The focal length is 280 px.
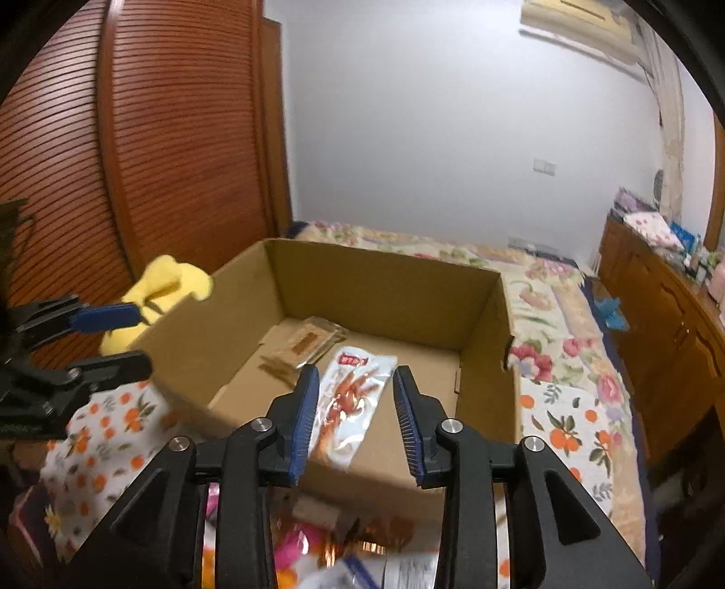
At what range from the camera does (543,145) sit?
4.360 feet

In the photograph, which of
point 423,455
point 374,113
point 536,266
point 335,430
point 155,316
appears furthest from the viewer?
point 374,113

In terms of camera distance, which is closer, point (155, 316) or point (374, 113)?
point (155, 316)

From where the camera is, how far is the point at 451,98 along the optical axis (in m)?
1.41

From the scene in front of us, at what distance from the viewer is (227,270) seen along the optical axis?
11.90 inches

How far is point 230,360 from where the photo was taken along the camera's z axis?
1.039 feet

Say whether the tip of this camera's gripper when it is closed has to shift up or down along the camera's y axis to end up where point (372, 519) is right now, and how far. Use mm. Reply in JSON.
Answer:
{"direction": "down", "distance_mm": 147}

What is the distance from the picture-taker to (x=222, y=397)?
29.3 cm

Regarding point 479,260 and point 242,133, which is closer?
point 242,133

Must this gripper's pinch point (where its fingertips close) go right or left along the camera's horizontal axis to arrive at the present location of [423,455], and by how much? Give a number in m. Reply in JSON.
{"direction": "right", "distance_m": 0.017}

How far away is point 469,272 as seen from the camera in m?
0.29

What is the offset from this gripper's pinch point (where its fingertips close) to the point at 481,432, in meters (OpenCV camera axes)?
(0.096, 0.064, 0.051)

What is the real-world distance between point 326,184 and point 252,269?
1977 mm

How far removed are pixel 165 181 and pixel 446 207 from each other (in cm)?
176.2

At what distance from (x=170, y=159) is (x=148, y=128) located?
0.463 feet

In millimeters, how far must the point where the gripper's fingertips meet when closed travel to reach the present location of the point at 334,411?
161

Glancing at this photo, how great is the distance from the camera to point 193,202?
0.82 meters

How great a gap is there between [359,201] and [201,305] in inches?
78.61

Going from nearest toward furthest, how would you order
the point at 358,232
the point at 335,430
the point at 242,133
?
the point at 335,430 → the point at 242,133 → the point at 358,232

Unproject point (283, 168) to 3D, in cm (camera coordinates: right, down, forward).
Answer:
(-56.9, -104.5, 198.9)

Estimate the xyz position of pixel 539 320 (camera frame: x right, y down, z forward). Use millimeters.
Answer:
(632, 70, 802)

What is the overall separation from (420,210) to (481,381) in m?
1.91

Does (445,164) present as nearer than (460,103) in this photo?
No

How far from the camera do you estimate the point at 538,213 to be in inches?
63.42

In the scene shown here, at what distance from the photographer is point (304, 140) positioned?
1944 mm

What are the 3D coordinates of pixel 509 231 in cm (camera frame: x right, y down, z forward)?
(113.2, -50.4, 177.9)

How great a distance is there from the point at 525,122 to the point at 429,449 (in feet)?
6.71
